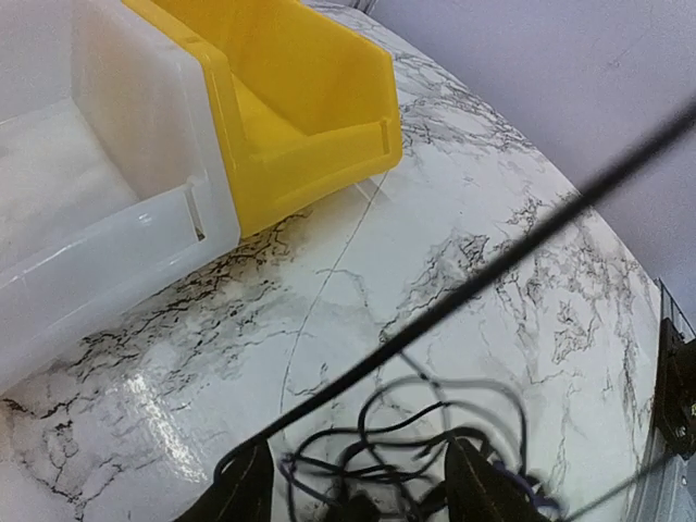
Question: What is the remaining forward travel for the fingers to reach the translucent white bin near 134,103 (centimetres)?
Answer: 7.0 cm

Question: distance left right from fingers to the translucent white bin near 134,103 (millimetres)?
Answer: left: 88 mm

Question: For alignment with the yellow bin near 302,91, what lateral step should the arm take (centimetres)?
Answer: left: 3.5 cm

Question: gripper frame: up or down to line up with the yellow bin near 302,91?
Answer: up

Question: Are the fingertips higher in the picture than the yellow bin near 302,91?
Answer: no

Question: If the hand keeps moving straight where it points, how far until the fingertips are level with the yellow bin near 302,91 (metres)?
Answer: 0.182 m

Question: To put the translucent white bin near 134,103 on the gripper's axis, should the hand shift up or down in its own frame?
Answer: up

